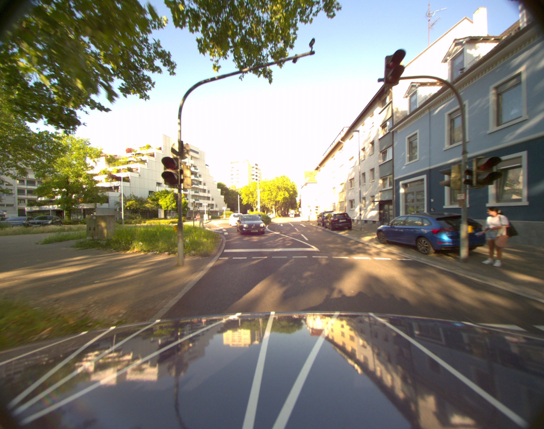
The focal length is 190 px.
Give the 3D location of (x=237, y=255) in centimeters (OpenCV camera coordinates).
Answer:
(-141, 157, 762)

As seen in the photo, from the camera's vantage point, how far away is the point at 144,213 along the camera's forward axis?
5219cm

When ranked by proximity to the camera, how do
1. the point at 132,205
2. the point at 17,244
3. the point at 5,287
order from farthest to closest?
the point at 132,205 → the point at 17,244 → the point at 5,287

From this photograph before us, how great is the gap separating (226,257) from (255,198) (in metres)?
64.4

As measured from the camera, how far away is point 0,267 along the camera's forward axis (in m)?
5.66

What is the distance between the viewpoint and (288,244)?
32.4 ft

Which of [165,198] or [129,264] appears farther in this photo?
[165,198]

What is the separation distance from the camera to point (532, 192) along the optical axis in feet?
23.4

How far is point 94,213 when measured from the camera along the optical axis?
44.0 m

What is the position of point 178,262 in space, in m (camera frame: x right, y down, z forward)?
(-2.80, 1.36, 5.69)

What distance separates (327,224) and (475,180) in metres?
13.8

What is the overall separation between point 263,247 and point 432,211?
10.8 meters

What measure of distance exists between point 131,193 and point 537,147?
62034mm

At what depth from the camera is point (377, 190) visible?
18.4 m

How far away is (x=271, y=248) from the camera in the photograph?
9001mm

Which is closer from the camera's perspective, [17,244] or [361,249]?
[361,249]

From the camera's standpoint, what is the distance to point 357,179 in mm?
23082

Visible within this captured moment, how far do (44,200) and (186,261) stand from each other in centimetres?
7149

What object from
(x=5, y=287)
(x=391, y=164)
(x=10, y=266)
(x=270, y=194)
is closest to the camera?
(x=5, y=287)

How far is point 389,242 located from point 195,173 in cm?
7224

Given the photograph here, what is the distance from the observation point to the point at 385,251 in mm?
8652

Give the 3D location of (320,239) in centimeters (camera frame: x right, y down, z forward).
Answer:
(300, 146, 1209)

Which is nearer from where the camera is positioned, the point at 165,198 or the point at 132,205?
the point at 132,205
